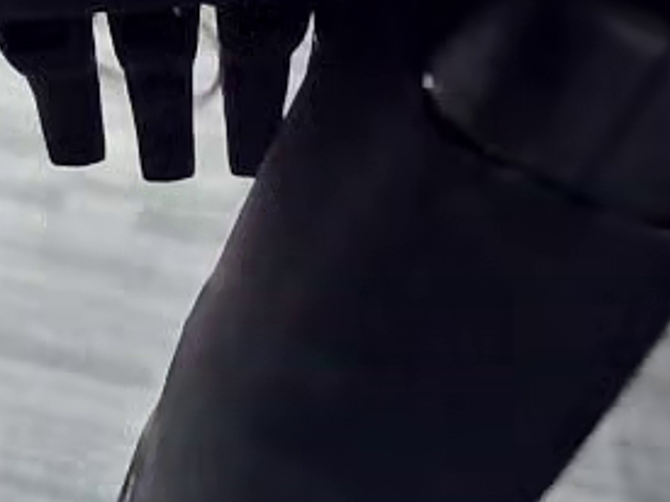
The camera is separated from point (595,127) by 5.7 centimeters.
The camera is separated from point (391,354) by 7.3 centimeters.
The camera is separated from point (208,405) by 8.3 centimeters.
